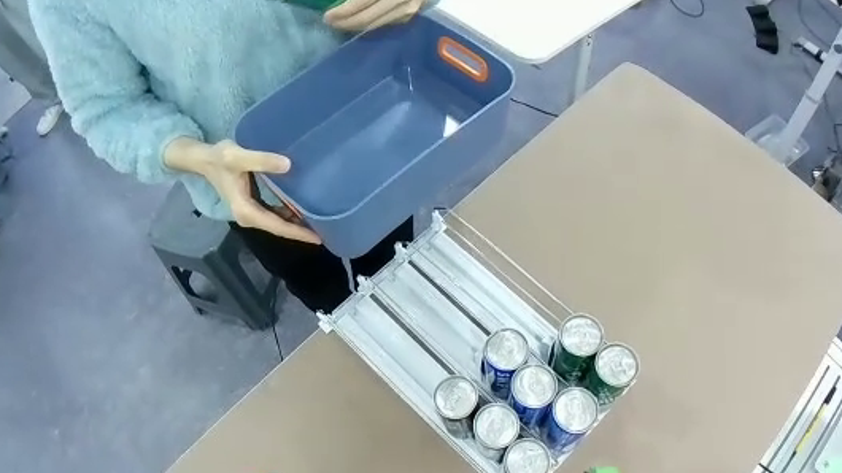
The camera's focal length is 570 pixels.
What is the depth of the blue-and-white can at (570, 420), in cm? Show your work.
Real size ~ 4.8 cm
Endpoints: (553, 403), (583, 434)
Size in pixels = sqrt((583 - 553)**2 + (434 - 403)**2) = 43 px
Depth = focal length * real size / size in pixels = 570 * 4.8 / 43 = 63.6 cm
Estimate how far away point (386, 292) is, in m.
0.828
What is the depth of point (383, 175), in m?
0.661
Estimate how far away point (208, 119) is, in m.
0.657
